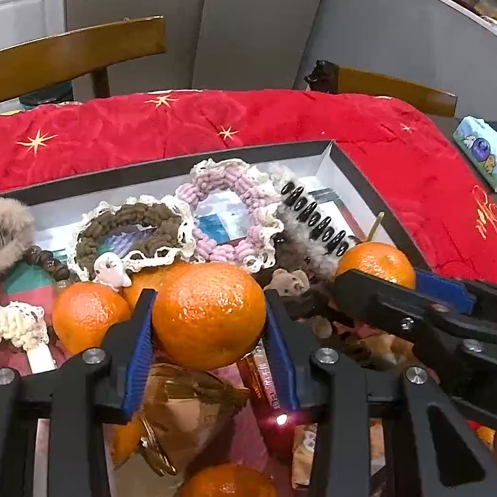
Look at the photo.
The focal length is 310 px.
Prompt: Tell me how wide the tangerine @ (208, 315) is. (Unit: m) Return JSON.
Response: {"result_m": 0.038}

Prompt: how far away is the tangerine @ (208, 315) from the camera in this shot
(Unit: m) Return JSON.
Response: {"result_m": 0.093}

